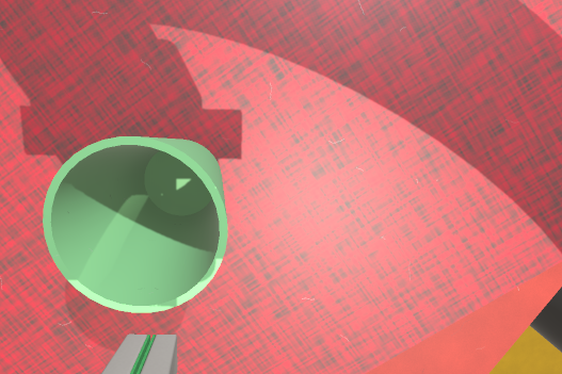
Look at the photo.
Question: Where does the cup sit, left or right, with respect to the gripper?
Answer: left

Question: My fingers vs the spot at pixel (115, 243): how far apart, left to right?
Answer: left 3.0cm

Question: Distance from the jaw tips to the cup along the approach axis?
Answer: about 8.0cm

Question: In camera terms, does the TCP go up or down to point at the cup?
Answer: up

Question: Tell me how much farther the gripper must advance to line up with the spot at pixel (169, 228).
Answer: about 8.8cm

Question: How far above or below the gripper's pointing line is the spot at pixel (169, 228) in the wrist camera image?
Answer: up 1.3cm

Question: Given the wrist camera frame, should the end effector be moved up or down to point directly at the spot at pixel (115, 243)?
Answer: up

